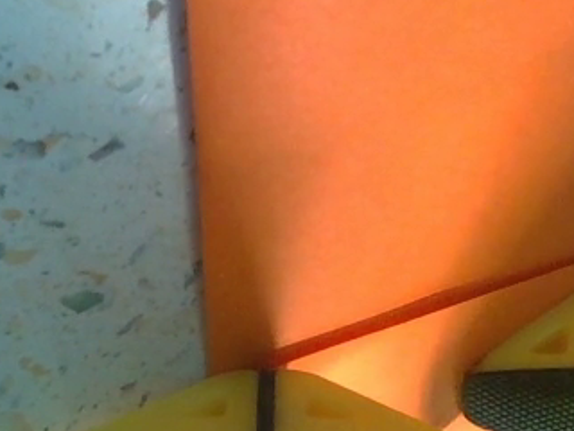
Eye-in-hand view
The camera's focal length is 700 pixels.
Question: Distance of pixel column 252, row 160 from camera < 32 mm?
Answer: No

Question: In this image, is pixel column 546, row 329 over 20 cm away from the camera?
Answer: No

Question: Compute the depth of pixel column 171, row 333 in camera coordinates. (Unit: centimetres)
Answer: The depth of pixel column 171, row 333 is 8.3 cm.

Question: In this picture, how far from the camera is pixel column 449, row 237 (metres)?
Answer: Measured from the camera, pixel column 449, row 237 is 0.101 m away.

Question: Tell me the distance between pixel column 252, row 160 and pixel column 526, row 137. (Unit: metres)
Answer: Going straight from pixel column 252, row 160 to pixel column 526, row 137 covers 0.044 m.

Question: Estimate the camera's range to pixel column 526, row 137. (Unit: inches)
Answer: In camera coordinates, pixel column 526, row 137 has a depth of 3.9 in.

